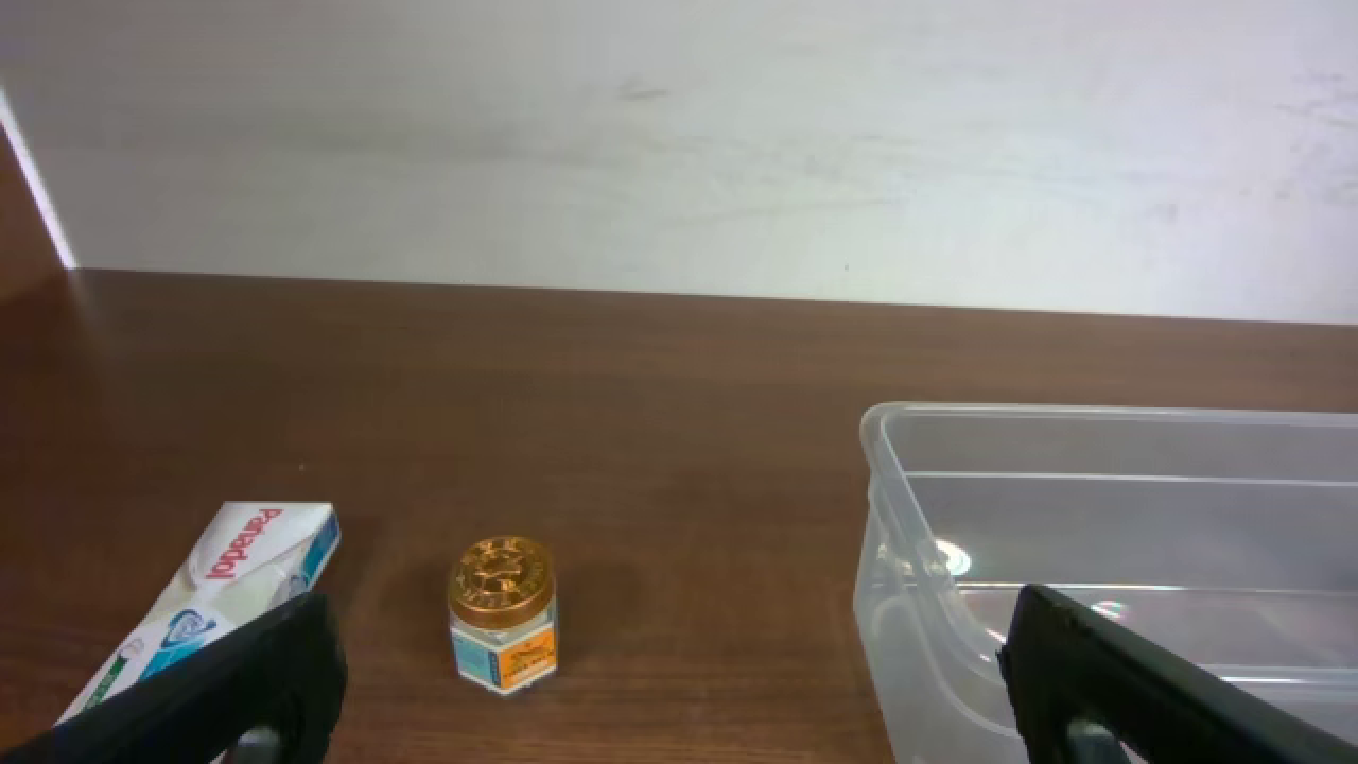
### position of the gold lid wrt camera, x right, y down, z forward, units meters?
(-0.068, 0.075, 0.258)

